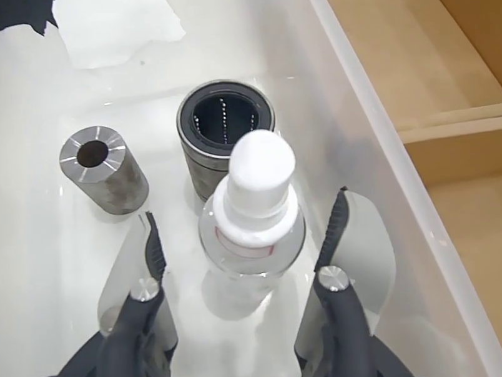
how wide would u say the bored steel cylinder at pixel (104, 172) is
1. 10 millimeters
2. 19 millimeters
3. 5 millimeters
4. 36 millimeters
4. 36 millimeters
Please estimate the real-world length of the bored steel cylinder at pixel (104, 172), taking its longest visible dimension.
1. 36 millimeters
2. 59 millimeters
2. 59 millimeters
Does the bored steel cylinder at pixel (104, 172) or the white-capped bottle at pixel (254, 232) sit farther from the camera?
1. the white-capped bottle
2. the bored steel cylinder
2. the bored steel cylinder
